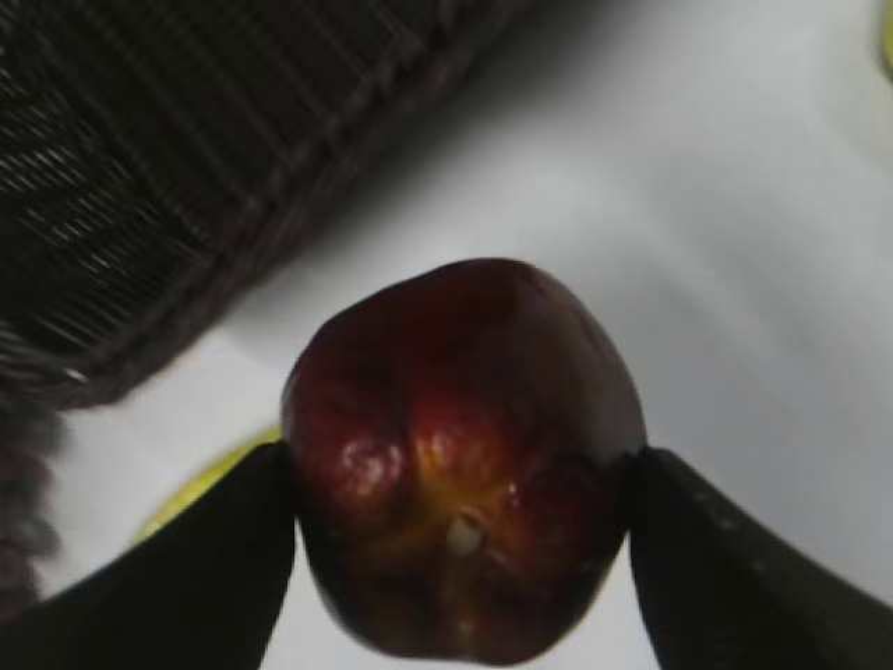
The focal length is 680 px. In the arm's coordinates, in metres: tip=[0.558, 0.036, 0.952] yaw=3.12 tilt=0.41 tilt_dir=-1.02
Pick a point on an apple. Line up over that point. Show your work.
Apple: pixel (462, 462)
Where the gripper would land: (463, 500)
Gap right in the image ≈ 0.004 m
Gap up in the image ≈ 0.011 m
Image right, in the arm's axes = (cos(yaw), sin(yaw)) = (cos(3.12), sin(3.12)) = (-1.000, 0.022)
Image up, in the arm's axes = (-sin(yaw), cos(yaw)) = (-0.022, -1.000)
Move = gap right · image right + gap up · image up = 0.004 · (-1.000, 0.022) + 0.011 · (-0.022, -1.000) = (-0.004, -0.011) m
Target = tip + move = (0.558, 0.036) + (-0.004, -0.011) = (0.554, 0.025) m
Distance to move = √((-0.004)² + (-0.011)²) = 0.012 m
Lined up already (within 0.02 m)? 0.012 < 0.02, so yes
